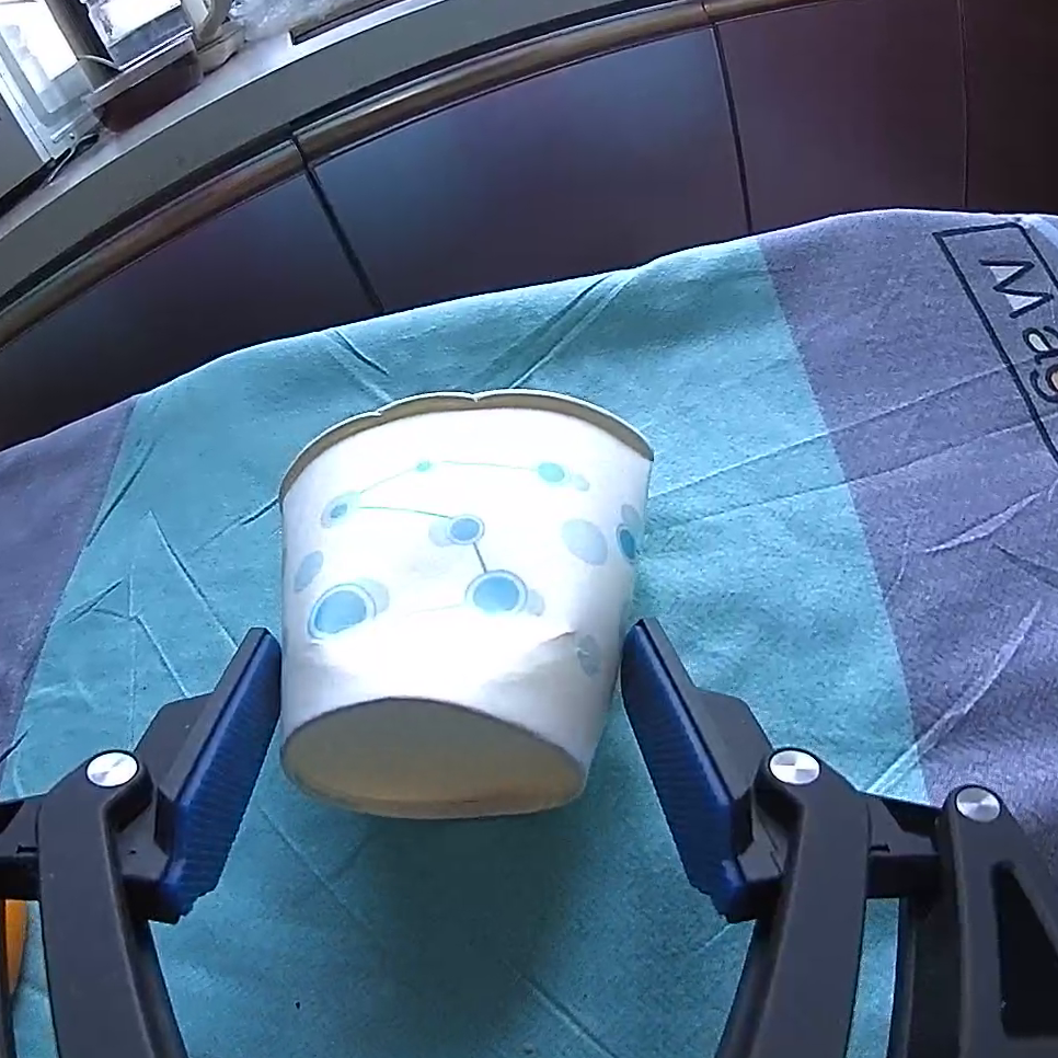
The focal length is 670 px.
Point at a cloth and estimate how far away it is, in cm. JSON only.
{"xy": [981, 487], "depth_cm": 12.3}
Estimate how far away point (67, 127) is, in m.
0.603
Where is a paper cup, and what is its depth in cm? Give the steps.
Position in the image: (458, 537)
Edges: (284, 605), (629, 603)
Span in the image = sqrt((629 - 284)**2 + (605 - 603)**2) = 345 px
Physical span ~ 6.2 cm
Depth = focal length * physical span / span in the image = 670 * 6.2 / 345 = 12.0 cm
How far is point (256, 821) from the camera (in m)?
0.137
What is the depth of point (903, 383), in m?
0.149
